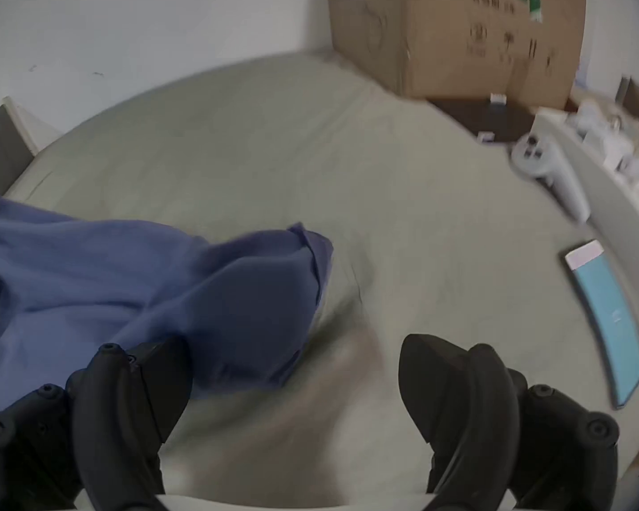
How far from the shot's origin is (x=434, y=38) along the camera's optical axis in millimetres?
283

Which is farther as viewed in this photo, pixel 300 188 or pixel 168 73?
pixel 168 73

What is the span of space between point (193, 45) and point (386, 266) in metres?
0.992

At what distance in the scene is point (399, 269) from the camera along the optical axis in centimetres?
18.3

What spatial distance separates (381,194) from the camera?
0.753 ft

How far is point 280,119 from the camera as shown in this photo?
0.335 metres

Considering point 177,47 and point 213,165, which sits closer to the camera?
point 213,165

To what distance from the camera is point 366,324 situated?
16.1 centimetres

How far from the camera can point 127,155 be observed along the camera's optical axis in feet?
1.096

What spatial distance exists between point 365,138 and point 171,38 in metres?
0.888

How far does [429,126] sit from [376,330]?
29.3 centimetres

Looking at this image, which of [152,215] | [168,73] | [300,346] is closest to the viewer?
[300,346]

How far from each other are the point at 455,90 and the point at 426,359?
486 millimetres

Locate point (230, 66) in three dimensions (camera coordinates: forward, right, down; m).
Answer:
(0.650, -0.287, -0.632)

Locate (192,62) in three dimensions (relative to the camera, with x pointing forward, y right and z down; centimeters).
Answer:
(65.8, -45.6, -70.3)

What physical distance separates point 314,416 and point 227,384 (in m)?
0.058

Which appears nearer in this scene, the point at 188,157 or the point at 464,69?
the point at 188,157

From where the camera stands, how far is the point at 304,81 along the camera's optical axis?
45.1 cm

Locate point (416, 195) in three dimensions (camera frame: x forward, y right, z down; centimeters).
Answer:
(22.6, 9.4, -5.5)

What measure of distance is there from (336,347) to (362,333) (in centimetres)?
1.9

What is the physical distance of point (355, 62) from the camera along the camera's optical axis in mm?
537

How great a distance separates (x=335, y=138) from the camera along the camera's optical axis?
0.292 m

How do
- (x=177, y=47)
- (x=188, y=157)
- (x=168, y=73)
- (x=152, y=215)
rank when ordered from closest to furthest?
(x=152, y=215) < (x=188, y=157) < (x=177, y=47) < (x=168, y=73)
